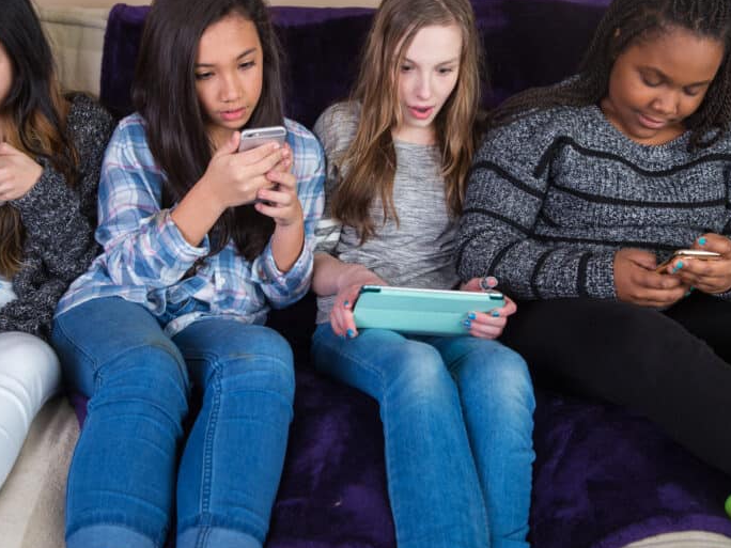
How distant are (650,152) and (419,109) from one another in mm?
388

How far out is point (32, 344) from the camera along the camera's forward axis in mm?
1241

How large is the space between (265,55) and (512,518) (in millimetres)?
815

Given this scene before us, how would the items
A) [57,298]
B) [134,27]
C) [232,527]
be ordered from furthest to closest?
[134,27] > [57,298] > [232,527]

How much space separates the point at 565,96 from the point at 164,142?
0.68 meters

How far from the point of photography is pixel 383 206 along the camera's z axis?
1.52 metres

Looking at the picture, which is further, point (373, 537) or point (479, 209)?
point (479, 209)

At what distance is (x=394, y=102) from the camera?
150 centimetres

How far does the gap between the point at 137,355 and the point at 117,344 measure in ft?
0.16

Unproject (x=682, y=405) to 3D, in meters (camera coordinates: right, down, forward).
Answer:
(0.41, 0.17, 1.17)

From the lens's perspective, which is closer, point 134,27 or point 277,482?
point 277,482

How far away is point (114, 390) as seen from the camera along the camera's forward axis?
44.9 inches

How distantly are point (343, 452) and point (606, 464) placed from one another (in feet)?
1.16

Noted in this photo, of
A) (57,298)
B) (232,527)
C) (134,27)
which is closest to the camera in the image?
(232,527)

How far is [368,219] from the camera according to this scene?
59.8 inches

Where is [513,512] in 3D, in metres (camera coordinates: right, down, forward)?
(0.19, 0.30, 1.16)

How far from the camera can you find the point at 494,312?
4.30 feet

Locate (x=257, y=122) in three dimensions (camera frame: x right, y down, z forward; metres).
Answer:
(-0.18, -0.25, 1.46)

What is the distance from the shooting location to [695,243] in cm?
135

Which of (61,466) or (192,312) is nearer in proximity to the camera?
(61,466)

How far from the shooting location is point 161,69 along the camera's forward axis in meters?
1.34

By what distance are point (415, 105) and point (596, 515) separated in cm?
69

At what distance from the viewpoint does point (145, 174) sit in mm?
1406
